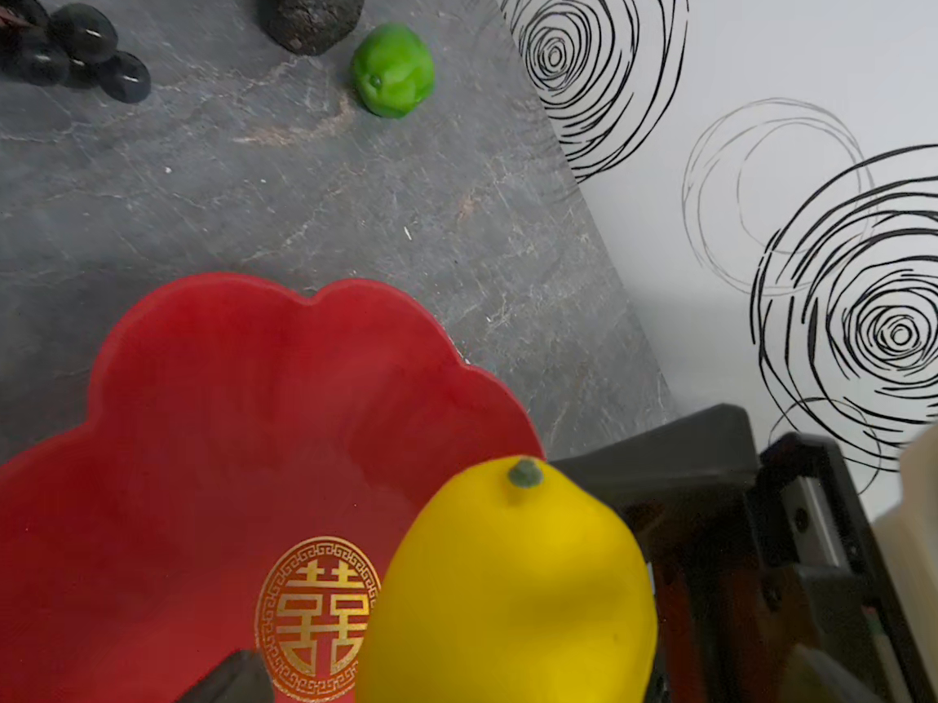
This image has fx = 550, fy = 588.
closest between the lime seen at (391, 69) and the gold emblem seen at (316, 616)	gold emblem
